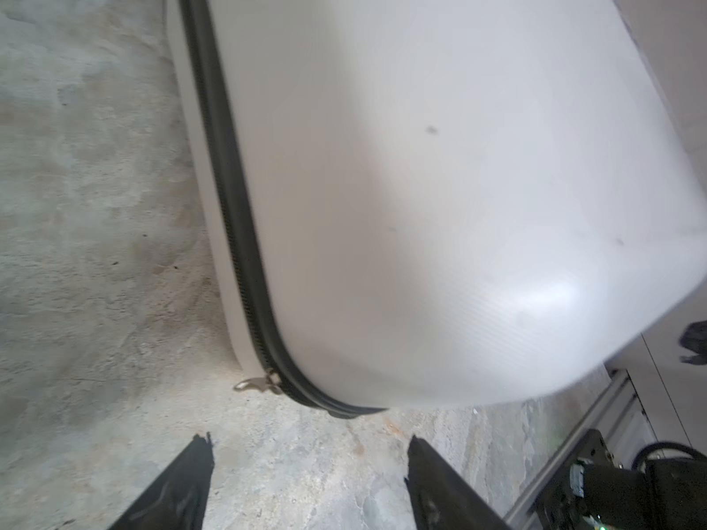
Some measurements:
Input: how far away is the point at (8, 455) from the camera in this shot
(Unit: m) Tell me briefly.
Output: Close to 0.129 m.
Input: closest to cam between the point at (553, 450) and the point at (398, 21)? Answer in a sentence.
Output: The point at (398, 21) is nearer.
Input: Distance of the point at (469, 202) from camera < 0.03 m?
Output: no
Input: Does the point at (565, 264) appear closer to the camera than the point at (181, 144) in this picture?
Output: yes
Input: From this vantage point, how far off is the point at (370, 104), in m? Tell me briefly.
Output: Depth: 0.068 m.
